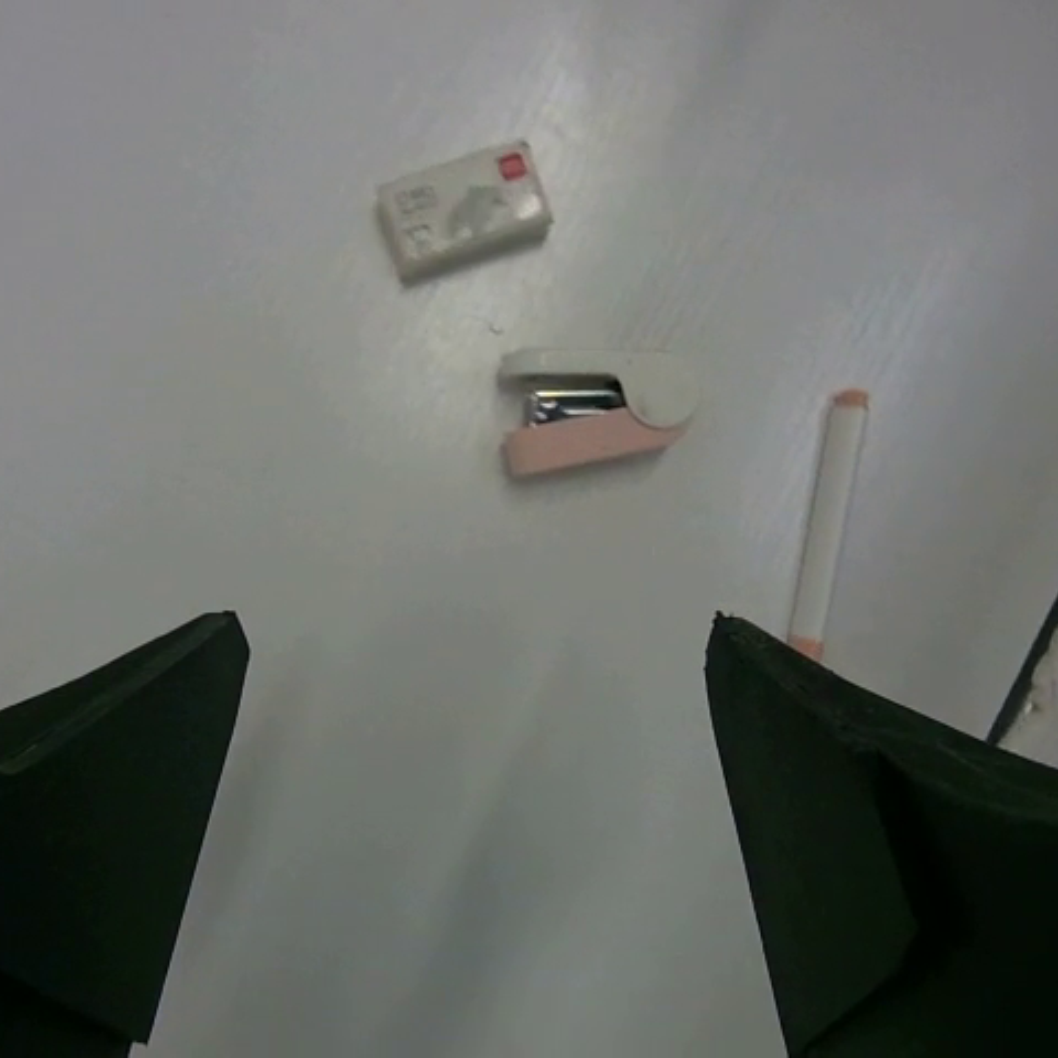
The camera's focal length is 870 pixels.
### Distance of the white eraser located at column 466, row 210 relative to the white pen located at column 827, row 523? Answer in a sentence.
A straight line from the white pen to the white eraser would be 17.1cm long.

### To grasp the white eraser, what opening width is needed? Answer in a sentence.
A gripper closing on the white eraser needs an opening of about 3.3cm.

### Camera distance of the white pen? Answer in a sentence.
The camera is separated from the white pen by 31.7cm.

### Length of the white eraser (longest side)? Answer in a sentence.
The longest measurement of the white eraser is around 5.6cm.

### Please tell me the depth of the white eraser as seen from the camera. Answer in a sentence.
The white eraser appears at a camera distance of 29.1cm.

